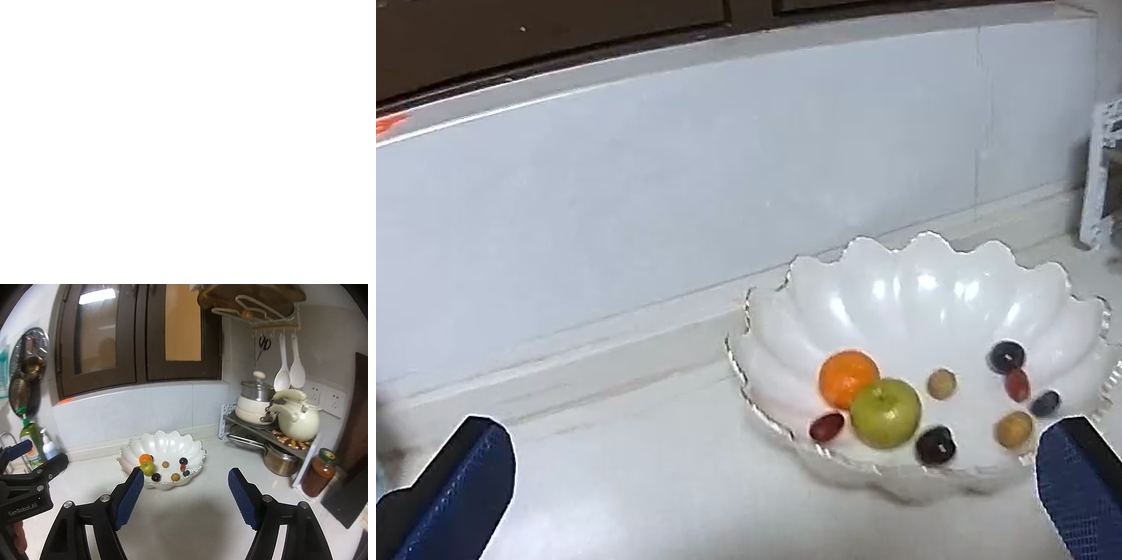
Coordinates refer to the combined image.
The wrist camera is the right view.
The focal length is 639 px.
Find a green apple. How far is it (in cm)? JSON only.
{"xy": [884, 413], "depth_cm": 40.0}
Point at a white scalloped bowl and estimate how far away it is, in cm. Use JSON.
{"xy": [1078, 330], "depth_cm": 44.7}
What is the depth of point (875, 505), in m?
0.39
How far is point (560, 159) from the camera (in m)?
0.44
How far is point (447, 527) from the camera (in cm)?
8.1
